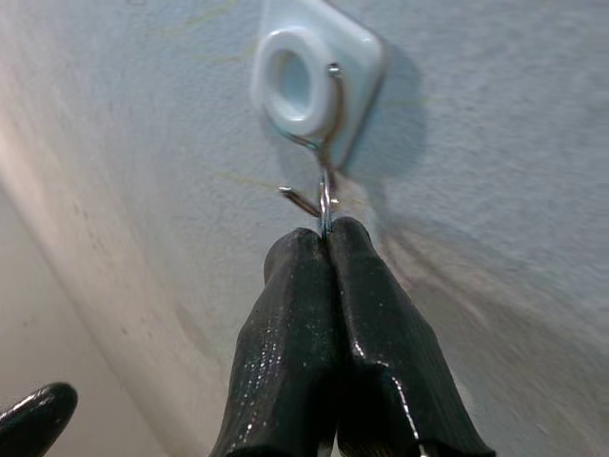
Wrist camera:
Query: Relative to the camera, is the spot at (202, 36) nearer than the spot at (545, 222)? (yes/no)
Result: no
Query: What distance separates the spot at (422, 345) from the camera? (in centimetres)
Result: 6 centimetres
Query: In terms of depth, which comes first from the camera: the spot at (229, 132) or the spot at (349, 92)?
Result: the spot at (349, 92)
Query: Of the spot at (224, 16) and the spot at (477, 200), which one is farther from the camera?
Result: the spot at (224, 16)
